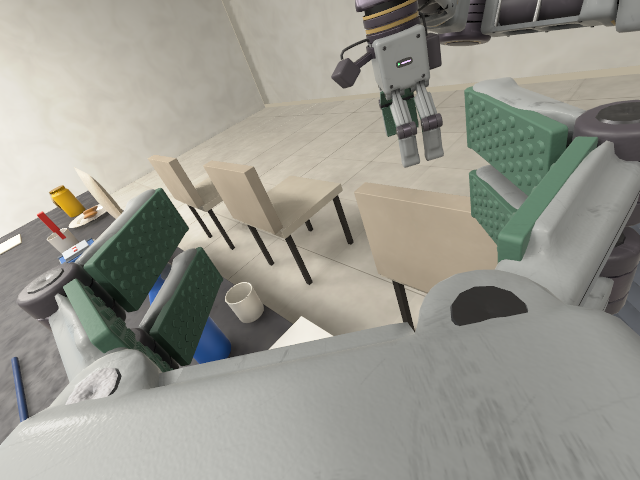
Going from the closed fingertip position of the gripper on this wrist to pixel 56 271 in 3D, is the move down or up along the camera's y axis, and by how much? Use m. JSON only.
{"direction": "down", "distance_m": 0.024}

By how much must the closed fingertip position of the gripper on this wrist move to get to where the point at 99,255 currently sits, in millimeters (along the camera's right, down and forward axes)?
(-63, 20, -38)

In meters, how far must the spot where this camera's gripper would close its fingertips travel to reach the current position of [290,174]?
3.337

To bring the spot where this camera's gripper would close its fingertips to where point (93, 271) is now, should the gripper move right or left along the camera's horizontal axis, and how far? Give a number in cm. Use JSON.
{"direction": "left", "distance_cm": 6.3}

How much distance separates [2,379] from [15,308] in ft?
1.465

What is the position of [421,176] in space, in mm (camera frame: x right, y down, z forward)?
(790, -494, 2510)

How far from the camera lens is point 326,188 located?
6.176ft

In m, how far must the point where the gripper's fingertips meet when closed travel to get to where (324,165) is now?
3.240

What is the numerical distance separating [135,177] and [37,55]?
1.862 metres

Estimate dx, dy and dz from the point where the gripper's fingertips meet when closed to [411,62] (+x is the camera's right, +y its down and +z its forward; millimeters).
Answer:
(105, -189, 244)

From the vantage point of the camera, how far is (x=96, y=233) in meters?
1.606

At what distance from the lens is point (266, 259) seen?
7.230ft

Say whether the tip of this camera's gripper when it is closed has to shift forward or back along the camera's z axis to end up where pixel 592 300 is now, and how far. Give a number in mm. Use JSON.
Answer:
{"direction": "back", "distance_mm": 56}

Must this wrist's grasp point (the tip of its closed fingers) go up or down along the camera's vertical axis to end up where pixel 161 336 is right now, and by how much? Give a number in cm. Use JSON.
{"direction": "down", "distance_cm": 4.7}

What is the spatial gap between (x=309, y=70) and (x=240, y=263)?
4297 millimetres

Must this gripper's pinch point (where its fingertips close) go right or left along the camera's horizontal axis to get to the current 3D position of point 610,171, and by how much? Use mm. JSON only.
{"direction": "right", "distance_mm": 51}

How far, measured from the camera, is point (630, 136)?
5.7 cm

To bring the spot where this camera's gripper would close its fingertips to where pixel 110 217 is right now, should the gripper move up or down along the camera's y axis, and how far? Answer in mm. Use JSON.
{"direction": "up", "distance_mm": 105}

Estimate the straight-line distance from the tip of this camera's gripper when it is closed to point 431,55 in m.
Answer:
0.361

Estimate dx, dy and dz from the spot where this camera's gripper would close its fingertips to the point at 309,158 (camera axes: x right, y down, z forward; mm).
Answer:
(-117, -886, 3438)
